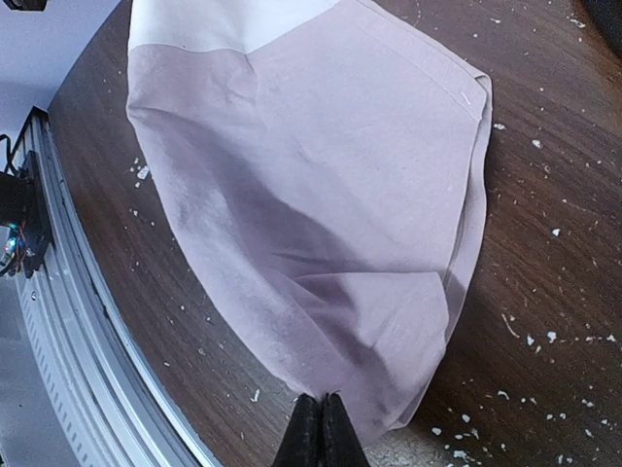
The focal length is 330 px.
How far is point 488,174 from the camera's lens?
0.415 feet

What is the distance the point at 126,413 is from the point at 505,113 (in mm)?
291

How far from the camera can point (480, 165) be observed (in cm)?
12.6

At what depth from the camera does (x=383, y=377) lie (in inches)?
4.56

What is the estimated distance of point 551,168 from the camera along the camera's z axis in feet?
0.378

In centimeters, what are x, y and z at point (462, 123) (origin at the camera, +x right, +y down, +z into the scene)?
(6.5, -4.8, 13.2)

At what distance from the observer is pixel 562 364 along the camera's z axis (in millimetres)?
99

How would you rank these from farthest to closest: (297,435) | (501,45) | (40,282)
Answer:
(40,282) → (501,45) → (297,435)

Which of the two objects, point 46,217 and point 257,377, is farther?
point 46,217

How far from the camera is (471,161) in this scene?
0.419 ft

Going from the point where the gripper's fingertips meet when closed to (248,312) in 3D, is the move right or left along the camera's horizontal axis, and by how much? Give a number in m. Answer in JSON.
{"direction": "left", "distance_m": 0.027}

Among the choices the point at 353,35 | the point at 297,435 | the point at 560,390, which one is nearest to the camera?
the point at 297,435

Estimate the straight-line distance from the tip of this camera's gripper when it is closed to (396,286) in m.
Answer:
0.058

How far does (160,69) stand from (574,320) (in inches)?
9.64

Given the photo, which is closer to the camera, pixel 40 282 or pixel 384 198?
pixel 384 198

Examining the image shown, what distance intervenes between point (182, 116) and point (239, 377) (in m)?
0.149

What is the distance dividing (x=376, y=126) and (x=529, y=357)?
0.121 metres

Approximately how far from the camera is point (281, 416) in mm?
141

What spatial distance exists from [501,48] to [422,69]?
0.151 ft

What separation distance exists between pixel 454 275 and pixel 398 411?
0.059 metres

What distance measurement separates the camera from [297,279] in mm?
138

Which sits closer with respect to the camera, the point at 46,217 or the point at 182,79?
the point at 182,79

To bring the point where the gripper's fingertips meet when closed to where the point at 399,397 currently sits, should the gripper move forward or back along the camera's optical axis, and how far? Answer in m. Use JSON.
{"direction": "forward", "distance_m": 0.023}

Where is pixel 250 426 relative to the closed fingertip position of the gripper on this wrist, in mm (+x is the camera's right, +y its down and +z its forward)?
(-35, 44, 53)

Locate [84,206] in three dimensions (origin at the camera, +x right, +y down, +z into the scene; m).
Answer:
(-0.206, -0.022, 0.244)

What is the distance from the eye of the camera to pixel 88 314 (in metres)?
0.218

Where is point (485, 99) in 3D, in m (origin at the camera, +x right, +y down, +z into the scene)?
(0.079, -0.061, 0.131)
